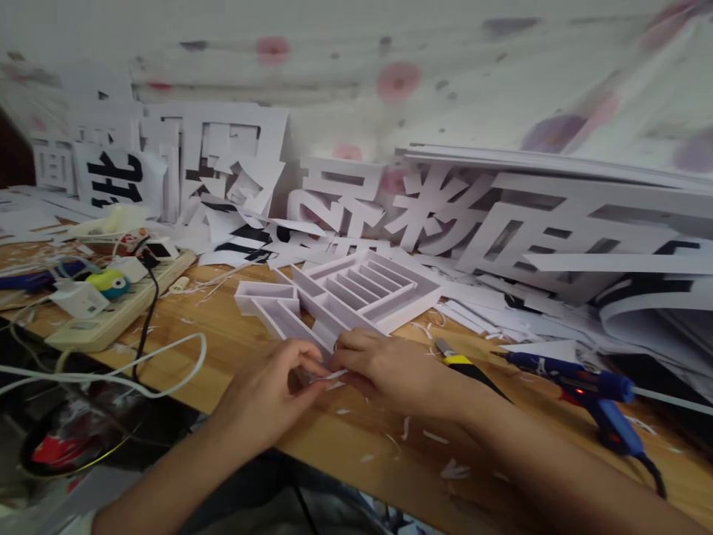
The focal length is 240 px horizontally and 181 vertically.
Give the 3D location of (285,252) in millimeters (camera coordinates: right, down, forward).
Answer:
(-172, -48, 548)

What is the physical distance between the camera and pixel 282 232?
635mm

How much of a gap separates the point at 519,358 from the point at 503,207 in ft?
1.05

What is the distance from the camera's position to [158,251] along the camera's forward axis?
418mm

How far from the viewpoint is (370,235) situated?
0.70m

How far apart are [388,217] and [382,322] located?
0.42 metres

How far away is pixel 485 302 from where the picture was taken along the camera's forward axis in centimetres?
44.6

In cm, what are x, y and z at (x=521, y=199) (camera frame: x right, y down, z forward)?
(30.0, -16.5, 46.8)

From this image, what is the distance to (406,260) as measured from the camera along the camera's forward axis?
0.58 m

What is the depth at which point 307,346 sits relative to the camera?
0.693 ft

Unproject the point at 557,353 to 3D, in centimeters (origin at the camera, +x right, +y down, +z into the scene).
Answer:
(28.7, 16.4, 37.2)

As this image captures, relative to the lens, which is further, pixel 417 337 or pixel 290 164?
pixel 290 164

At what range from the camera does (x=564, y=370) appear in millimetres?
278

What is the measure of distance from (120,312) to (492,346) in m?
0.55

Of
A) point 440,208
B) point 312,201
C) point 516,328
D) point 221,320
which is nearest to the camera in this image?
point 221,320

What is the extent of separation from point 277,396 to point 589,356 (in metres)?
0.44

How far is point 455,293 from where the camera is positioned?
47.4 centimetres

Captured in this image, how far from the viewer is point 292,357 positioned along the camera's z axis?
0.20 meters

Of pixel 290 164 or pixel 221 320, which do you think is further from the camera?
pixel 290 164

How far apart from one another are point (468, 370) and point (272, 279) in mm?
370

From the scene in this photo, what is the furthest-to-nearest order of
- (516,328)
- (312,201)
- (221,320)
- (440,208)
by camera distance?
(312,201)
(440,208)
(516,328)
(221,320)

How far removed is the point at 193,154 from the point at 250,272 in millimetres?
473

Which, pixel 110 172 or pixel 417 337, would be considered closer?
pixel 417 337
